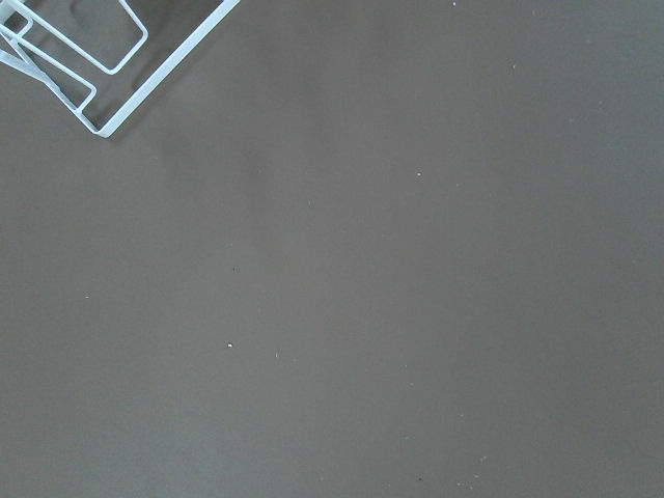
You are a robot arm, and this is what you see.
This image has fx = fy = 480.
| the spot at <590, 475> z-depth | 375 mm |
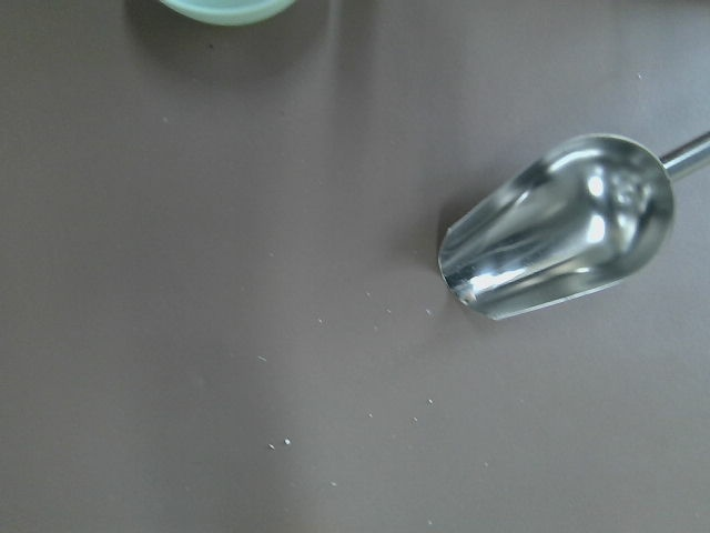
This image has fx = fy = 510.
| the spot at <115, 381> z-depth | 345 mm |
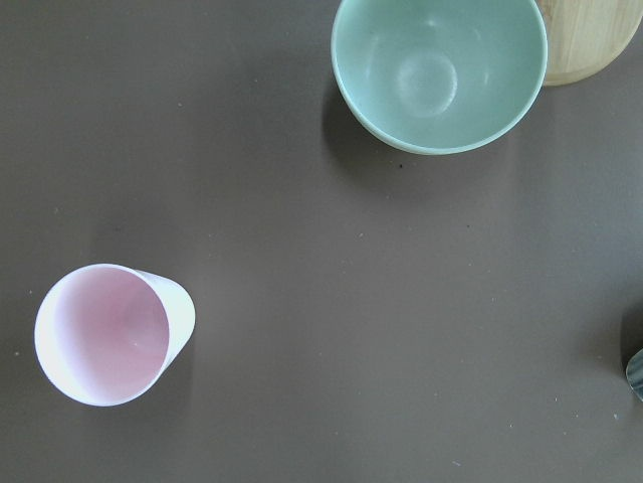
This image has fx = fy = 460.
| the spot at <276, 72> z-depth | 346 mm |
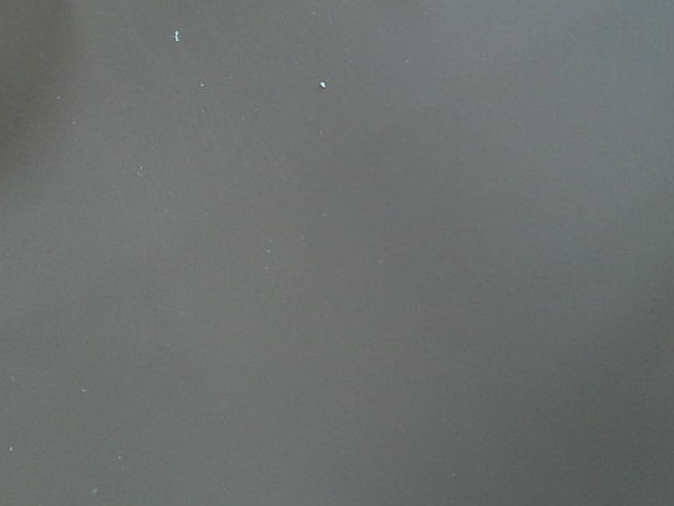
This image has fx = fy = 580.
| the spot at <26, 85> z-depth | 387 mm |
